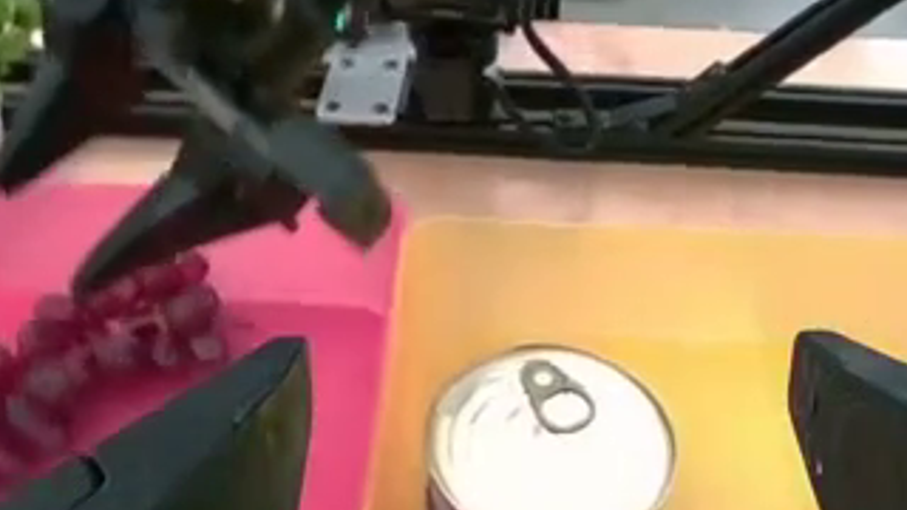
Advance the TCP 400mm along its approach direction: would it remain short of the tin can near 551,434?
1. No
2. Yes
1. No
